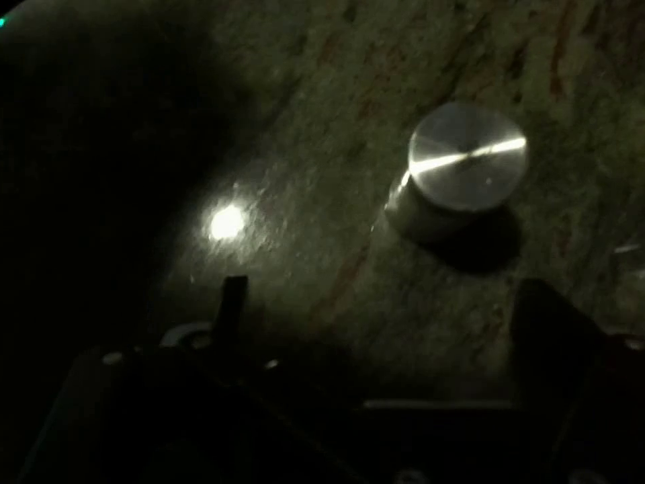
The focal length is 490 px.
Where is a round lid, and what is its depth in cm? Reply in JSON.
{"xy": [466, 145], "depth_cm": 17.8}
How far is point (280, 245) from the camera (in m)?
0.275
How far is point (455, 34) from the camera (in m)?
0.282
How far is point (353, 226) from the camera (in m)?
0.273
